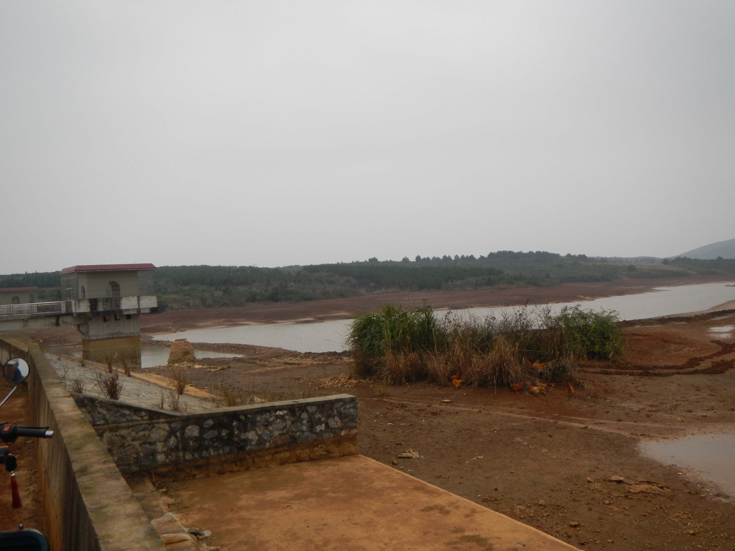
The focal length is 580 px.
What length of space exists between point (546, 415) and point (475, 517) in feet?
17.7

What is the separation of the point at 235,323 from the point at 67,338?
1170cm

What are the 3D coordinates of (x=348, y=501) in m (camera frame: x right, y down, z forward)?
(-0.17, 2.09, 5.36)

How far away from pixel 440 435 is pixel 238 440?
3.74m

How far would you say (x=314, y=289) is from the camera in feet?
217

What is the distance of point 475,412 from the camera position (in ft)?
33.3

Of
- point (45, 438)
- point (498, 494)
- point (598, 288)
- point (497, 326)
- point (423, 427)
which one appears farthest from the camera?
point (598, 288)

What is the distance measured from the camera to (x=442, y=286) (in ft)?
238

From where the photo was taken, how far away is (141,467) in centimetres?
568

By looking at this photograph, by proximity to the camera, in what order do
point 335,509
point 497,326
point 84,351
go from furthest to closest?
1. point 84,351
2. point 497,326
3. point 335,509

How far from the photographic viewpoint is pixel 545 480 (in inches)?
266

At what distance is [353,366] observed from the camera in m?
14.4

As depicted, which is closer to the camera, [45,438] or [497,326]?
[45,438]

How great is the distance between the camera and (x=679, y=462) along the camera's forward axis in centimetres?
730

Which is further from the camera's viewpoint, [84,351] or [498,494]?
[84,351]

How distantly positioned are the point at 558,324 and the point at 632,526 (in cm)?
842

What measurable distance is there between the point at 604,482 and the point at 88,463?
18.3ft

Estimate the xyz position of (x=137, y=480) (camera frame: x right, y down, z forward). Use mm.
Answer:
(-2195, 1961, 5565)

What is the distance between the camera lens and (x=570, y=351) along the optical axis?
12690 mm

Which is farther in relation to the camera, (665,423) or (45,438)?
(665,423)

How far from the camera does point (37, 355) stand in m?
9.24

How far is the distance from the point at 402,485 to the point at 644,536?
7.42ft

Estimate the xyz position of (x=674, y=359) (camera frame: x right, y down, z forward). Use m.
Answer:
(8.29, 2.26, 15.56)
